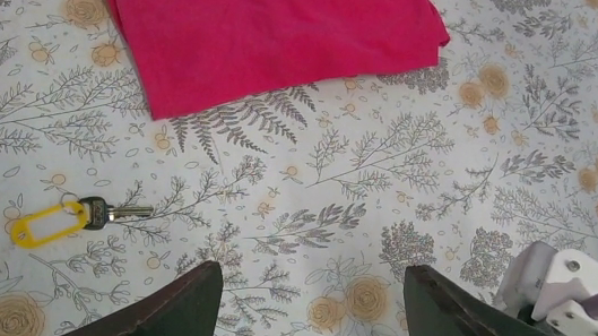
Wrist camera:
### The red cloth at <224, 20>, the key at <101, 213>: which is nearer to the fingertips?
key

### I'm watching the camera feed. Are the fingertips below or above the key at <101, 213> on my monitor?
below

